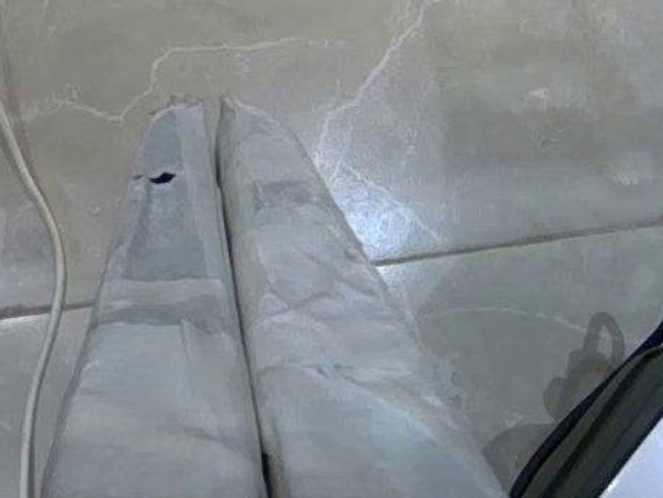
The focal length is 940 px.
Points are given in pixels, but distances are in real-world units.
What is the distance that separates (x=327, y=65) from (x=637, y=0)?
22.4cm

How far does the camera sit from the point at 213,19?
2.166ft

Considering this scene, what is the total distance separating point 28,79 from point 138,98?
8.2cm

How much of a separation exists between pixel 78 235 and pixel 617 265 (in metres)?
0.36

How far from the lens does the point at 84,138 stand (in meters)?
0.63

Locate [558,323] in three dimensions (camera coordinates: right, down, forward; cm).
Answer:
(13.9, 4.8, 65.4)

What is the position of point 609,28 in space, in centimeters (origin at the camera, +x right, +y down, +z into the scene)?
(18.7, -15.5, 70.0)

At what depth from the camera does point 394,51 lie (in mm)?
675

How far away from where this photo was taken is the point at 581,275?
66.2 cm

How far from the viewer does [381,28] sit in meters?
0.68

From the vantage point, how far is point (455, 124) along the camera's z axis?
0.67m

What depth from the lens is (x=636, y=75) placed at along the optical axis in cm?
69.6

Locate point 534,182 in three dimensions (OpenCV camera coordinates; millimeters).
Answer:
(130, -45, 671)

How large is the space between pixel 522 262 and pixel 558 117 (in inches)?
4.19

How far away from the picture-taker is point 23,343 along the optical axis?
588mm

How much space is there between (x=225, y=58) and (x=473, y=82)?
174mm

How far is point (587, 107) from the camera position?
68.6cm

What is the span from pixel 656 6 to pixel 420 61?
0.17 metres
